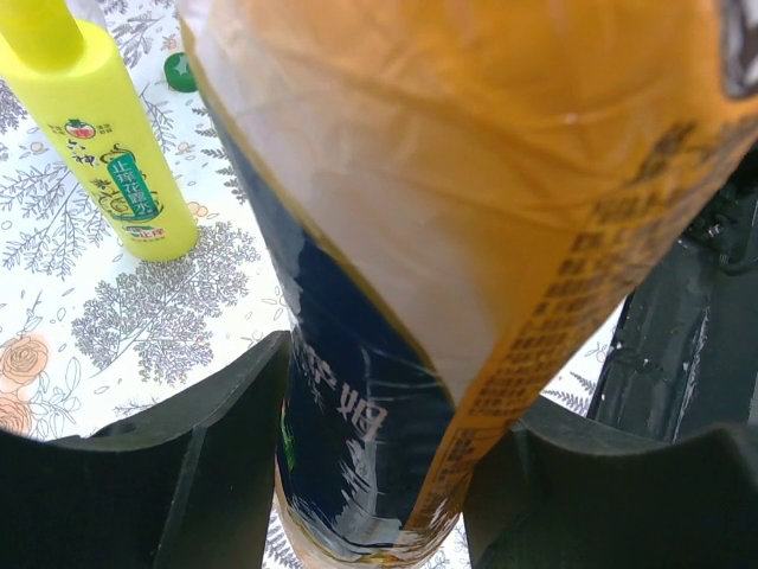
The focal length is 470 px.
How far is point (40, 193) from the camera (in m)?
0.32
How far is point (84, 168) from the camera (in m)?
0.21
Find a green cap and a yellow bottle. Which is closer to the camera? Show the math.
Green cap: at (180, 77), depth ≈ 35.4 cm
Yellow bottle: at (62, 65), depth ≈ 16.5 cm
Compare the depths: 16.5 < 35.4
Closer to the camera: yellow bottle
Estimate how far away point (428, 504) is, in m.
0.10
